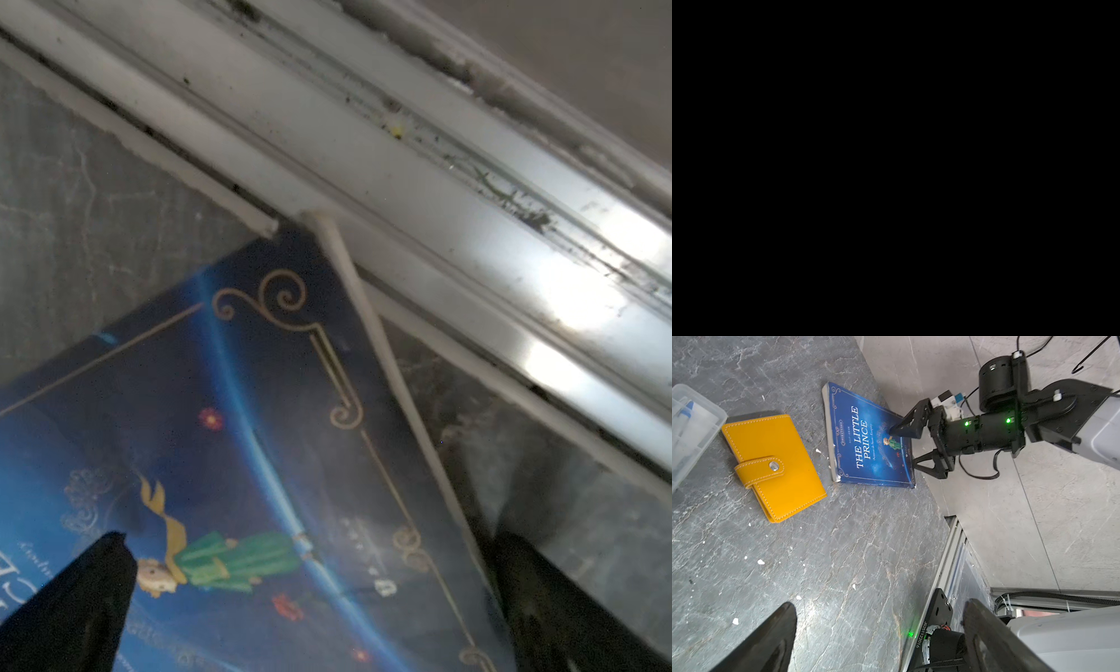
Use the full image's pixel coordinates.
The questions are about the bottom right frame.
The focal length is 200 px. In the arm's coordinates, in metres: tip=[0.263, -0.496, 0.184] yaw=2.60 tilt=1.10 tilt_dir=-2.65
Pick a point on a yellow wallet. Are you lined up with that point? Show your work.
Yellow wallet: pixel (773, 464)
Spot straight below the gripper: (760, 605)
Offset right in the image ~ -0.022 m, after correcting for the viewing angle (in raw pixels, the point is right of the landing spot)
Offset up in the image ~ 0.130 m
Image right, in the arm's axes = (cos(yaw), sin(yaw)) = (cos(2.60), sin(2.60)) = (-0.857, 0.516)
Image up, in the arm's axes = (-sin(yaw), cos(yaw)) = (-0.516, -0.857)
Move = offset right * image right + offset up * image up = -0.022 * (-0.857, 0.516) + 0.130 * (-0.516, -0.857) = (-0.048, -0.123) m
Goal = tip + move = (0.263, -0.496) + (-0.048, -0.123) = (0.215, -0.619) m
Length of the move = sqrt((-0.048)**2 + (-0.123)**2) = 0.132 m
Lined up (within 0.02 m)? 0.132 >= 0.02, so no
